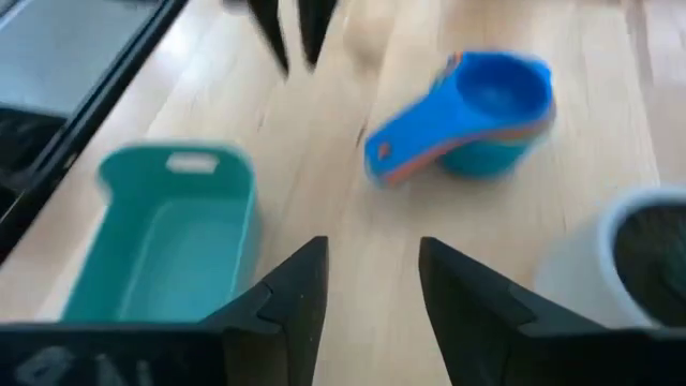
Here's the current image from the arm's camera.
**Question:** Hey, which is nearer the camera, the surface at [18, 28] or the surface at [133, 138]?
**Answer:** surface at [133, 138]

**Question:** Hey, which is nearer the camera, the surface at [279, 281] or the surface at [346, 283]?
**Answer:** surface at [279, 281]

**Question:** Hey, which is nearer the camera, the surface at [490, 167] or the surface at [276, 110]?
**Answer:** surface at [490, 167]

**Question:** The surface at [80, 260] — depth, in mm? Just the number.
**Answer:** 251

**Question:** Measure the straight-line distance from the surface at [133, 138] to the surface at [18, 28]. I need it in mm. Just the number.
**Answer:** 236

